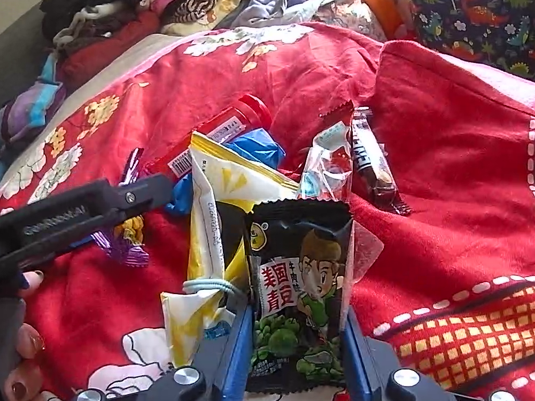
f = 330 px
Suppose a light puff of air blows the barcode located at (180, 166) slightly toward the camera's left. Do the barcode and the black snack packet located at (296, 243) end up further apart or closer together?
further apart
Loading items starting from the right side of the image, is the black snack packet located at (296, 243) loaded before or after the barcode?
before
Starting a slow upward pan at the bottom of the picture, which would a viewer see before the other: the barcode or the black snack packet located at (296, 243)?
the black snack packet
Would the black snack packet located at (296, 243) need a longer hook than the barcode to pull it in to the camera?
no
